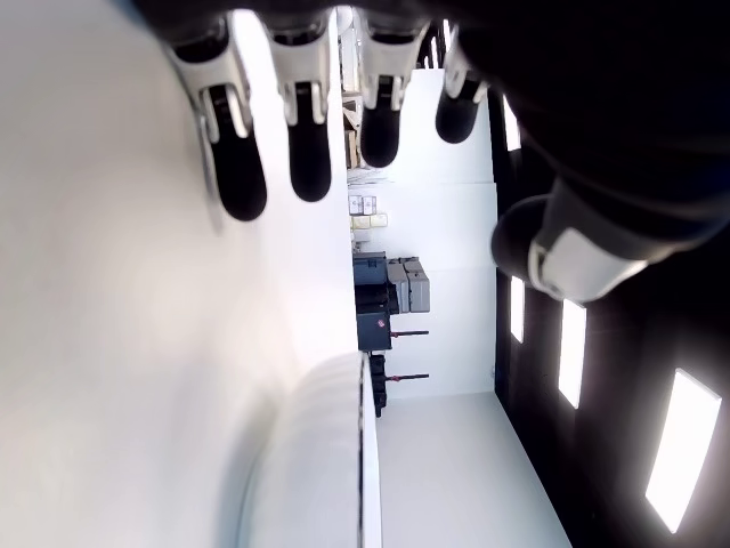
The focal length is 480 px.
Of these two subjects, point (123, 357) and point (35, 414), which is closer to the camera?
point (35, 414)

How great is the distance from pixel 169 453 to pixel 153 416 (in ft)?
0.040

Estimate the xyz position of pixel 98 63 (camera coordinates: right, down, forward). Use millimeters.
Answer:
(-47, -38, 67)

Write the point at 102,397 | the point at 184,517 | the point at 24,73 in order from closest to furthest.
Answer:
the point at 24,73, the point at 102,397, the point at 184,517

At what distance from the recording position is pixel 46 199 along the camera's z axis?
0.191 ft

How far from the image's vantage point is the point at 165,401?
0.100 metres

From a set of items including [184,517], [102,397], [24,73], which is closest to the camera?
[24,73]

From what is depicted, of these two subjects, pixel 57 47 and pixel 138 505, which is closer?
pixel 57 47

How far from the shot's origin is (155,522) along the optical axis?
8.7cm

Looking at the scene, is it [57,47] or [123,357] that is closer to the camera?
[57,47]

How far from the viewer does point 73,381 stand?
0.066m

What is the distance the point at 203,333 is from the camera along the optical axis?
0.125m

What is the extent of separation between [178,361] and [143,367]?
0.018 m

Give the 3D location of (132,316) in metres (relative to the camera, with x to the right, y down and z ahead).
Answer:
(-0.046, 0.008, 0.087)

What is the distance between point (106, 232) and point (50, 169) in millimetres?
20

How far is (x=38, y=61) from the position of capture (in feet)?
0.164

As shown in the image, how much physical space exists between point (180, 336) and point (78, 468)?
50 millimetres

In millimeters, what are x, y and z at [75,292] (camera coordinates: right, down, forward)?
(-47, 3, 67)

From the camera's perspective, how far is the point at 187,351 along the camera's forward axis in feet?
0.373

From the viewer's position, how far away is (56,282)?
62mm

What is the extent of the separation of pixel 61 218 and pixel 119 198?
0.019 metres

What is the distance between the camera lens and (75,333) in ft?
0.221
